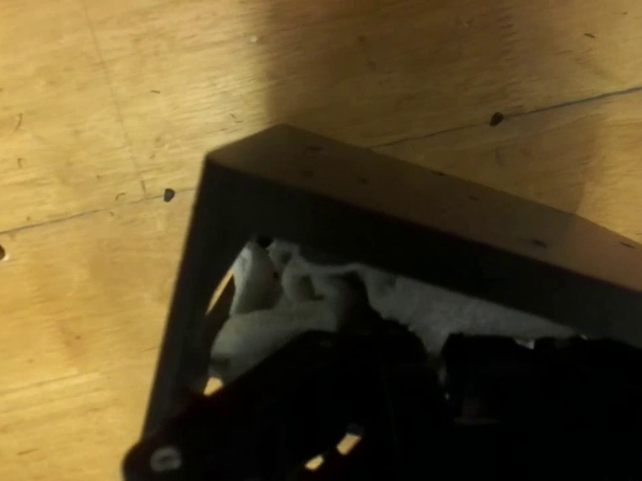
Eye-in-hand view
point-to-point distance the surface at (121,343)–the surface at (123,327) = 9mm
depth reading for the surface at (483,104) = 206mm
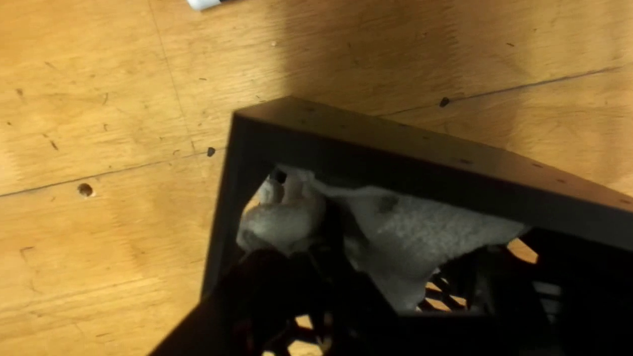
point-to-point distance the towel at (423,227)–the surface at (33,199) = 255mm
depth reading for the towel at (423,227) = 137mm
